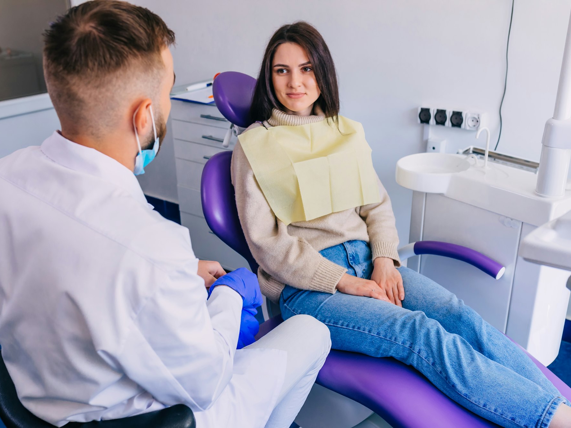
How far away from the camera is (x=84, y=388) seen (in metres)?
0.79

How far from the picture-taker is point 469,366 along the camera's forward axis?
1.17 m

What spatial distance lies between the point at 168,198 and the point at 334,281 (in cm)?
207

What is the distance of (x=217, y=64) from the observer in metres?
2.70

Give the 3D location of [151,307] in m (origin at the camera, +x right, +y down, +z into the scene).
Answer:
(-0.20, 0.14, 0.77)

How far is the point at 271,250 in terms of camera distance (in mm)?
1443

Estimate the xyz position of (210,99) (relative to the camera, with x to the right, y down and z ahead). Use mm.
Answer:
(-330, -508, 2333)

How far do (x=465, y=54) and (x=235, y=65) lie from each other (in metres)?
1.14

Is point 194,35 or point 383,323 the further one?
point 194,35

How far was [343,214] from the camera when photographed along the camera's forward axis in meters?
1.61

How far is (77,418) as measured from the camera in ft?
2.68

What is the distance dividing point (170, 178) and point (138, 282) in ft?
8.22

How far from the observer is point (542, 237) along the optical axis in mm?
1009

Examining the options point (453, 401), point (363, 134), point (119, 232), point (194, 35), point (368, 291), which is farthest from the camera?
point (194, 35)

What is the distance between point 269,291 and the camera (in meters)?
1.49

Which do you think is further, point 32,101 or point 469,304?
point 32,101

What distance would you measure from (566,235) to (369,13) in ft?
4.58

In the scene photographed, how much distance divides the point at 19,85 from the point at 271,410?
243cm

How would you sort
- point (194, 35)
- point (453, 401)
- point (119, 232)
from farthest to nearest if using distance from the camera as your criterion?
point (194, 35), point (453, 401), point (119, 232)

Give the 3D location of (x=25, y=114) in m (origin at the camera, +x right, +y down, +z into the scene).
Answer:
(-1.40, -0.54, 2.82)

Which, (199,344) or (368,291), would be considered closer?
(199,344)

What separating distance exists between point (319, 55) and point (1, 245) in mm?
1032

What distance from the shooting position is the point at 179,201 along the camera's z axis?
8.42 ft
